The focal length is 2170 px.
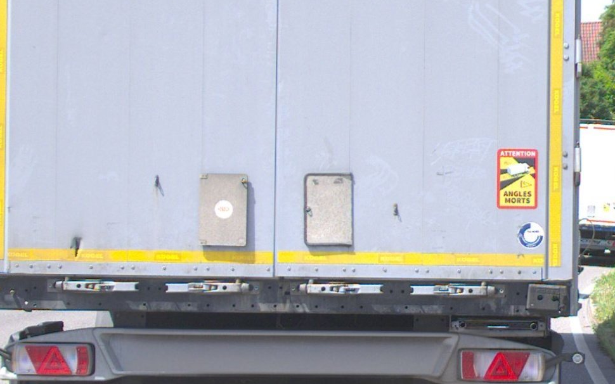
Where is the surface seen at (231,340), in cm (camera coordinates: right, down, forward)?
(-40, 77, 1143)

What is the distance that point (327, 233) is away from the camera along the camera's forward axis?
30.4 ft

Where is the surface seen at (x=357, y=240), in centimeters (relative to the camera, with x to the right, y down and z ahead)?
(22, 21, 929)

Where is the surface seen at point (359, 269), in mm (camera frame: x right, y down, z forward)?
(215, 320, 9016)

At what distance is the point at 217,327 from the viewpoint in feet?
38.0

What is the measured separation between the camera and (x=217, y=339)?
36.6ft

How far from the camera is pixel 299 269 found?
29.7 ft

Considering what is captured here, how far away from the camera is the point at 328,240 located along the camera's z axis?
9.27 m

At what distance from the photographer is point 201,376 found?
9432mm

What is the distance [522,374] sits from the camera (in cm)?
910

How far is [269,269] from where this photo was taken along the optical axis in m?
9.05

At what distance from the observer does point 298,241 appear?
9.33 metres
